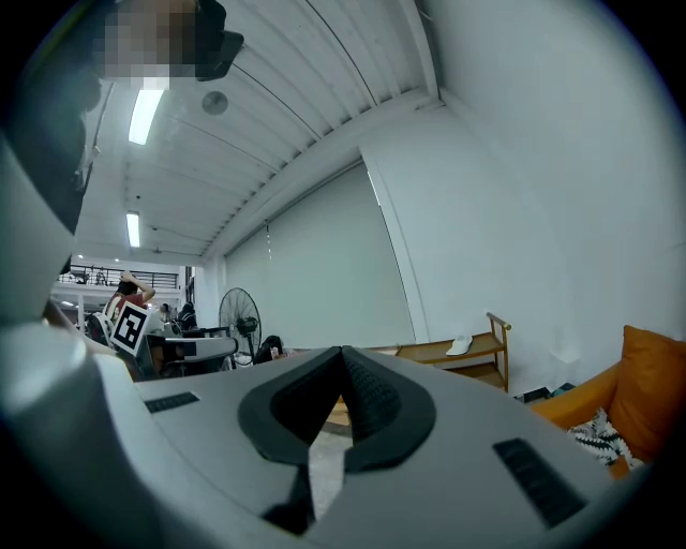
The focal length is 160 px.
Compute the depth of the wooden shelf at pixel (x=487, y=344) in camera coordinates. [centimeters] Roughly is fine.
Answer:
about 67 centimetres
Which is more close to camera, the surface at (x=482, y=338) or the surface at (x=295, y=277)?
Answer:
the surface at (x=482, y=338)
Please tell me the depth of the surface at (x=212, y=311) as seen from the camera. [centimeters] Roughly is fine.
Answer:
about 302 centimetres
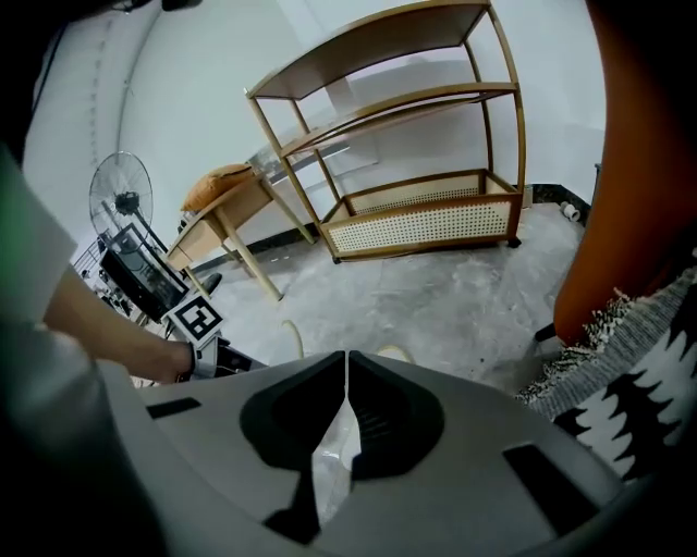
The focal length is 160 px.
Compute the depth of the wooden shelf rack at pixel (x=426, y=163) in camera coordinates. [centimeters] Roughly is fine.
Answer:
about 56 centimetres
Which is more close to camera, the surface at (x=357, y=273) or the surface at (x=408, y=344)?
Answer:
the surface at (x=408, y=344)
Please tell me the depth of the surface at (x=337, y=187) as seen from the camera. [centimeters] Roughly is fine.
Answer:
about 75 centimetres
